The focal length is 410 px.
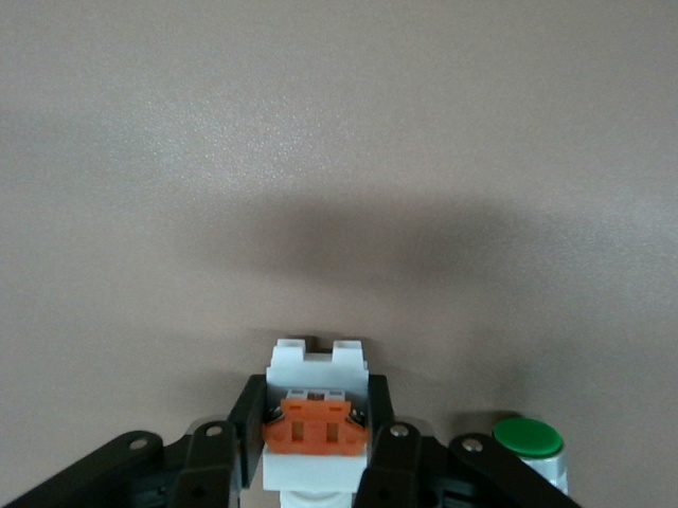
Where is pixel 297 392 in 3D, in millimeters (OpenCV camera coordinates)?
(-16, 47, 144)

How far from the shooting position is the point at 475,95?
0.503 feet

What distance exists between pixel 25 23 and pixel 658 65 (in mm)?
234

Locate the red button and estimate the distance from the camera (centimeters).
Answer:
(314,409), 13.8 centimeters

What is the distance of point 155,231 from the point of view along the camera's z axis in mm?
160

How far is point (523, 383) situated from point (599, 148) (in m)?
0.098

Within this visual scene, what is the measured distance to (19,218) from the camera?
0.160 m

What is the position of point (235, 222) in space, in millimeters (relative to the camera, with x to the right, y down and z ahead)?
(-42, -14, 160)

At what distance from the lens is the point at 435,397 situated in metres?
0.170

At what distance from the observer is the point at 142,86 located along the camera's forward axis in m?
0.153

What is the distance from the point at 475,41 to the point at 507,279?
0.299 feet

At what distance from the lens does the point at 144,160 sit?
157 mm

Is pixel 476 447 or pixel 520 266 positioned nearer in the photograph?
pixel 476 447

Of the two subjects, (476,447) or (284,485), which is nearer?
(476,447)

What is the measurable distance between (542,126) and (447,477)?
5.03 inches

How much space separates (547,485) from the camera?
93mm

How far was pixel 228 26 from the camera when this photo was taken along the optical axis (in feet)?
0.492
